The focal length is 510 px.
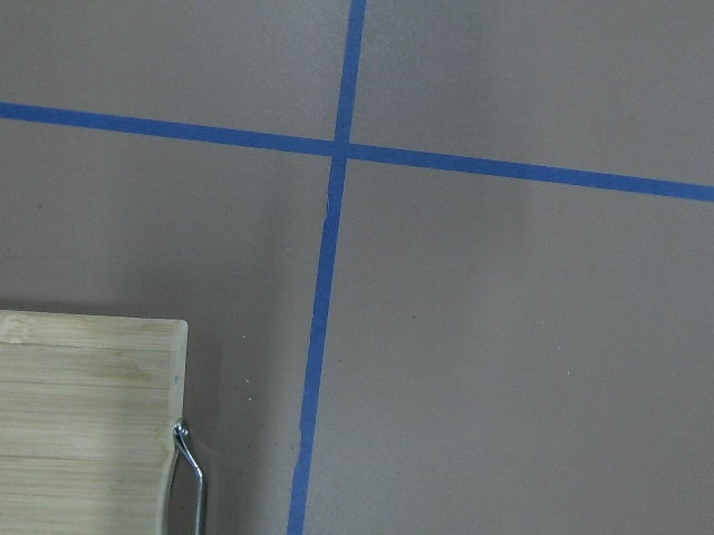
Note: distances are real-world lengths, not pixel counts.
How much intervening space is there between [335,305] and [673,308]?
0.23 meters

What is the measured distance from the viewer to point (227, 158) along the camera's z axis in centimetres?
34.2

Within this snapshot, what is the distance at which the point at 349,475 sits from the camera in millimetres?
340

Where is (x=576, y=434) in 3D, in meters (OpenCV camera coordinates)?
(0.148, 0.114, 0.348)

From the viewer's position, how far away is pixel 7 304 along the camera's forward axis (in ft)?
1.09

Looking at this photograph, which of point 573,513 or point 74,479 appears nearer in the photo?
point 74,479

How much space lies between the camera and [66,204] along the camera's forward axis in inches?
13.22

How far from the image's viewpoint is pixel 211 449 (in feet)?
1.10

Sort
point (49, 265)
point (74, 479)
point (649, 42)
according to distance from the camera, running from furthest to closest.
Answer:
point (649, 42) > point (49, 265) > point (74, 479)

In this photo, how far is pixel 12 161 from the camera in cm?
33.5

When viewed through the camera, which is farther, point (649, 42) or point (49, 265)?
point (649, 42)

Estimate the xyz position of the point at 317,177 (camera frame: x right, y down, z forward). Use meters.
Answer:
(-0.027, -0.059, 0.344)

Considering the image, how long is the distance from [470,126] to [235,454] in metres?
0.27

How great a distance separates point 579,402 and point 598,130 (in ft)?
0.61

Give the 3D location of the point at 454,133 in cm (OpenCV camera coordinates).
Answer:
(6.6, -9.0, 34.9)

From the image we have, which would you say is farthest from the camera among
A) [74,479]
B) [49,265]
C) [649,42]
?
[649,42]

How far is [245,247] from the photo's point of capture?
341 millimetres

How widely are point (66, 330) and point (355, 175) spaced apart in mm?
206

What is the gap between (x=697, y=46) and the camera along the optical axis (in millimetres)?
358

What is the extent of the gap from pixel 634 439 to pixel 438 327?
0.507 feet

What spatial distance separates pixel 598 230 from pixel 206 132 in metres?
0.27

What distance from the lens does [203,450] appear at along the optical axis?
33.5 cm

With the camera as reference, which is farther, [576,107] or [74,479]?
[576,107]
